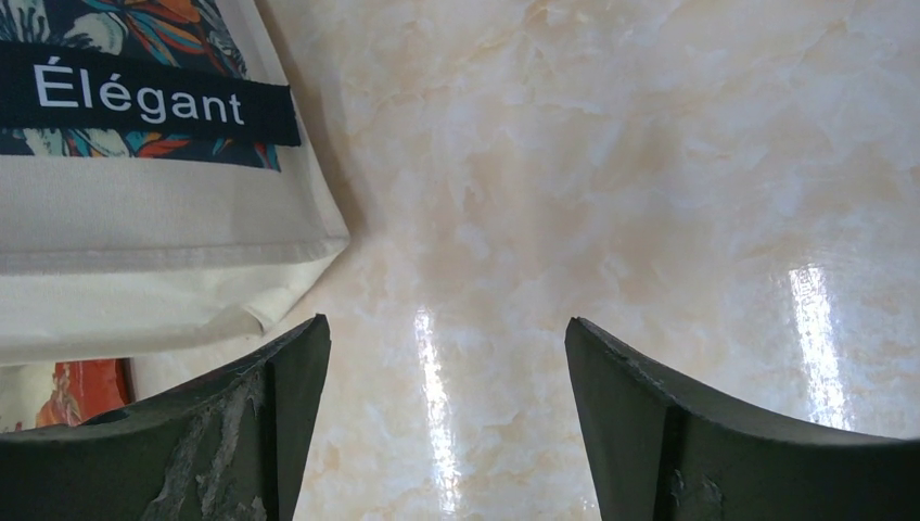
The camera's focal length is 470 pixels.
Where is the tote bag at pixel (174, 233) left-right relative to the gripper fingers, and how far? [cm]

left: 13.6 cm

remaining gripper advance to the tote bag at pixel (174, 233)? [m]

0.078 m

